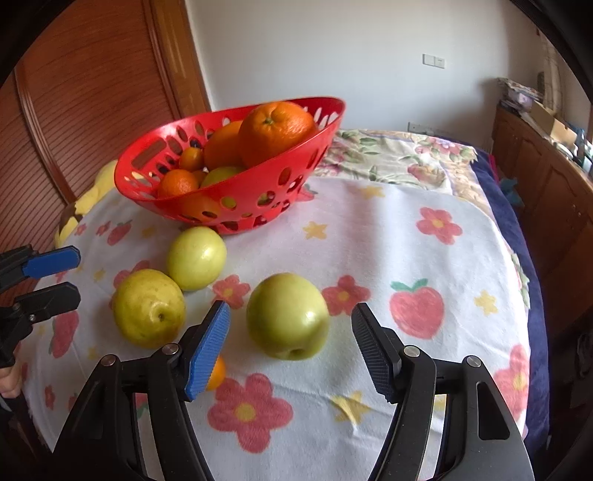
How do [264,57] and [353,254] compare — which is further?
[264,57]

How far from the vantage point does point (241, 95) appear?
169.0 centimetres

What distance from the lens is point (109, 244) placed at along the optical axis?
25.2 centimetres

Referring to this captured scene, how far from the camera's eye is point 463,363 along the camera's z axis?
5.9 centimetres

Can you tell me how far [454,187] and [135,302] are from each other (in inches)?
35.19

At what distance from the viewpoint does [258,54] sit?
134.9 centimetres

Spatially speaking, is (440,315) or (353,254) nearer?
(440,315)

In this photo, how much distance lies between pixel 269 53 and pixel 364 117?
3.063 feet

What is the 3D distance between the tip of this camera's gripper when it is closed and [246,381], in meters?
0.06

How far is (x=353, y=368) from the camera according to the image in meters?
0.13

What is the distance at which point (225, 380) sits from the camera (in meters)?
0.13

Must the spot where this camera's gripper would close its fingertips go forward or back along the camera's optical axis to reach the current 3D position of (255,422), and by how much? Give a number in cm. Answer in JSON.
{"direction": "back", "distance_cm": 1.9}

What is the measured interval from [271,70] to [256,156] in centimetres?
186.1

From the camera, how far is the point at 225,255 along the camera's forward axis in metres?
0.18

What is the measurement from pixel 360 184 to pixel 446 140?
970mm

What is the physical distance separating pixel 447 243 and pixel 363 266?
93 mm

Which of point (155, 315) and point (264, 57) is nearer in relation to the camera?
point (155, 315)

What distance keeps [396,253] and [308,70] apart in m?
1.81

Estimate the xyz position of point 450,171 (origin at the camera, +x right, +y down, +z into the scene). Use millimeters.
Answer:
(628, -289, 706)

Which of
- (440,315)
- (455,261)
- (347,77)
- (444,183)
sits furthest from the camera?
(347,77)

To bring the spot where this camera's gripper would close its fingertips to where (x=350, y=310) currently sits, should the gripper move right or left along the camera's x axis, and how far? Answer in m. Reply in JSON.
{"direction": "right", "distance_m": 0.042}

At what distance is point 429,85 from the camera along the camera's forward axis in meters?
1.13

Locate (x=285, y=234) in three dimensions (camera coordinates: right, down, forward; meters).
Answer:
(-0.005, -0.010, 0.217)

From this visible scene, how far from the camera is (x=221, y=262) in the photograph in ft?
0.58

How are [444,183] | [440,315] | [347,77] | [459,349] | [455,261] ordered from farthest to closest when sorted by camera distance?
[347,77] > [444,183] > [455,261] > [440,315] > [459,349]

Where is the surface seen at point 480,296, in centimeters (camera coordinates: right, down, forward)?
(16.0, 4.4, 14.0)

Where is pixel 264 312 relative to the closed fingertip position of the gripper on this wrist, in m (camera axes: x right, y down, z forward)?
(-0.015, 0.000, -0.010)
